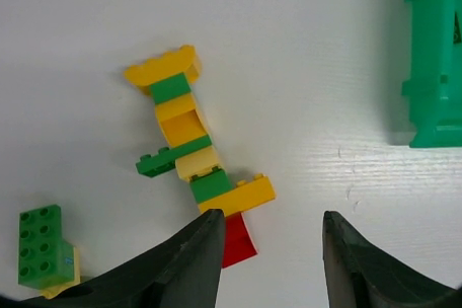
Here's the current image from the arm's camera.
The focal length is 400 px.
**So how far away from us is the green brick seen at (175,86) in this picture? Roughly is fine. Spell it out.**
Three hundred twenty-five millimetres.

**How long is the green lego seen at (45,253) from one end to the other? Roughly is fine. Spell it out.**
Sixty-eight millimetres.

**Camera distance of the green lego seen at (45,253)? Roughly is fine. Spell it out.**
Three hundred twenty-two millimetres.

